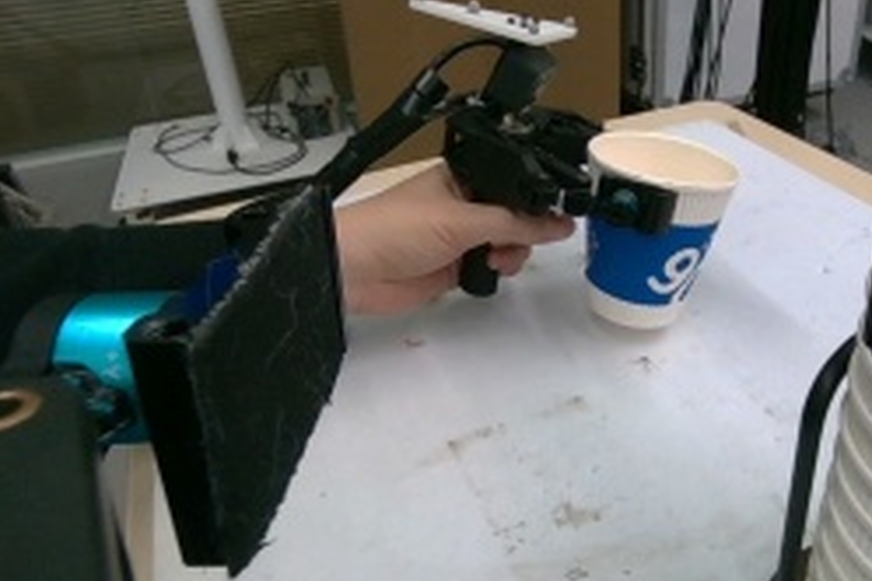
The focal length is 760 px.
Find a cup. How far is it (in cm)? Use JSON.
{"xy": [653, 236], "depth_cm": 38.8}
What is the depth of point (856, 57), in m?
2.82
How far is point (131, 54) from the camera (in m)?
2.36
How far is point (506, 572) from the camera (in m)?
0.32
